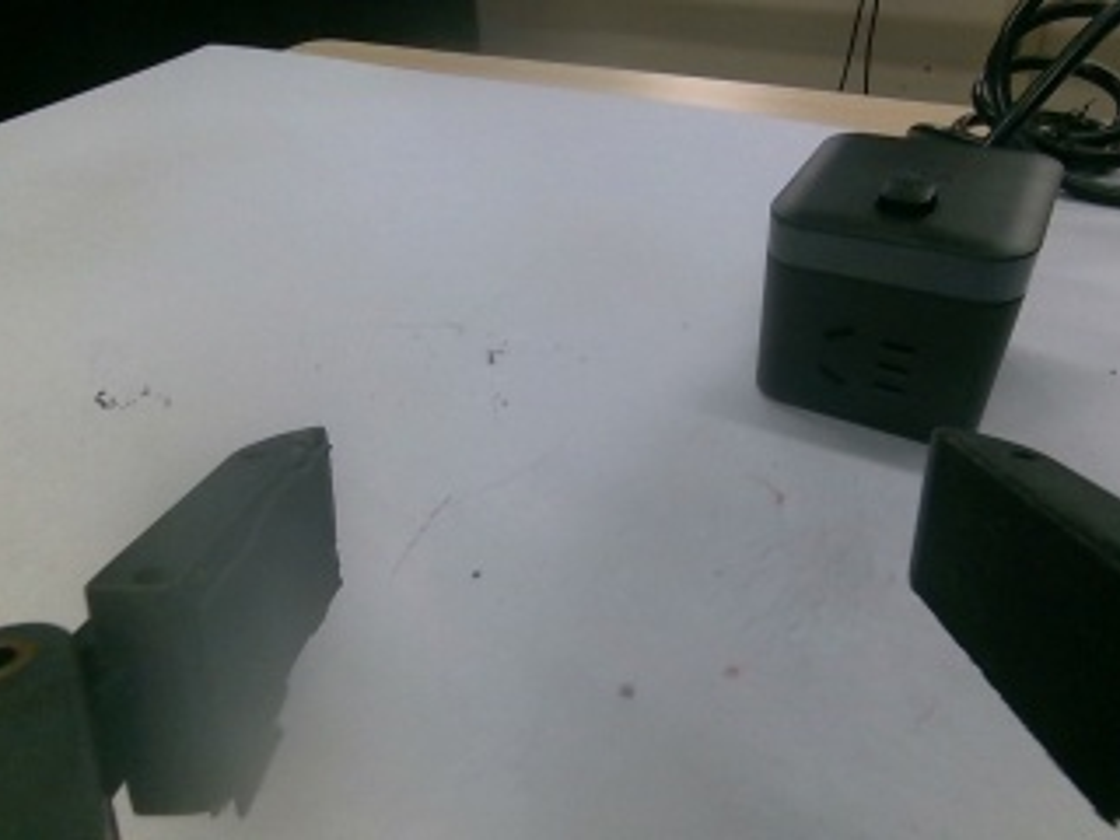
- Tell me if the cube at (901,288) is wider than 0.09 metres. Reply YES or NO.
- NO
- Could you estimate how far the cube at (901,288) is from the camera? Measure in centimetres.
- approx. 17.4 centimetres
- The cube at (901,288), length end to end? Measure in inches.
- approx. 3.2 inches
